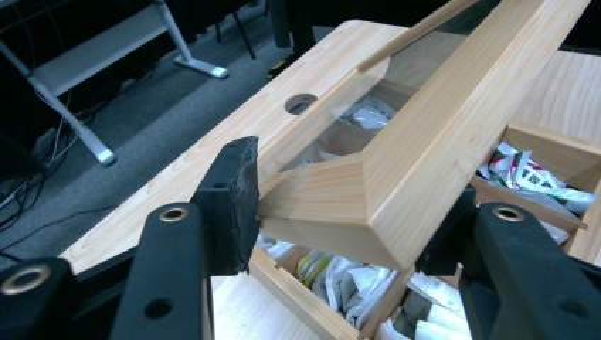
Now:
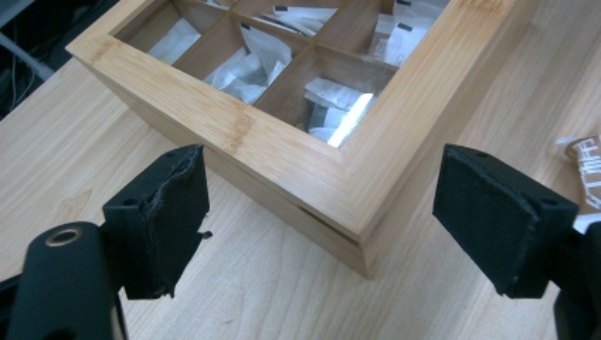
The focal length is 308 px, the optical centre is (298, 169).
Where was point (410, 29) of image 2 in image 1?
hidden
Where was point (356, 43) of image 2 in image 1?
hidden
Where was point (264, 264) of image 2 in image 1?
out of view
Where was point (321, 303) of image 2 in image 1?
out of view
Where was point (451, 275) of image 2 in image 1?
out of view
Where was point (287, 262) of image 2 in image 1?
out of view
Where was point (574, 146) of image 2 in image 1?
out of view
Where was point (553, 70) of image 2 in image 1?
out of view
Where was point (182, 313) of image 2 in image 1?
out of view
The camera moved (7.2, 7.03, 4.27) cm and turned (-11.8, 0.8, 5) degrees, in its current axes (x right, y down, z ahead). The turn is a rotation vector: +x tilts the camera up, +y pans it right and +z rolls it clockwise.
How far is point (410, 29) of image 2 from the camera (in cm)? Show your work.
Same point in image 1: hidden, so can't triangulate
Estimated depth ≈ 18.9 cm
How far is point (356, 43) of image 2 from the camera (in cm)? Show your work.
Same point in image 1: hidden, so can't triangulate
Estimated depth ≈ 19.7 cm
